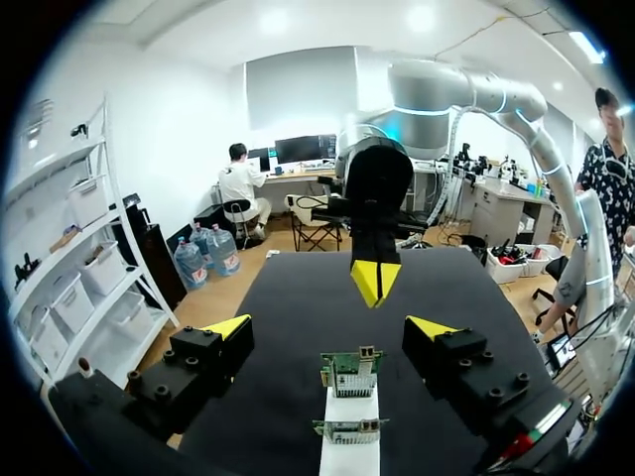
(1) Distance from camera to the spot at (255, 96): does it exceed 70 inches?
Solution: yes
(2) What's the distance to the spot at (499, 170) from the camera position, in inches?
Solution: 79.2 inches
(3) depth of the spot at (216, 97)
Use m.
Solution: 2.161 meters
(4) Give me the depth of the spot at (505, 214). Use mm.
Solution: 1362 millimeters
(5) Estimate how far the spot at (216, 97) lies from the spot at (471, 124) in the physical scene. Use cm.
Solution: 370.2 centimeters
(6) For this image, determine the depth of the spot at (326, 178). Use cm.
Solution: 27.5 centimeters
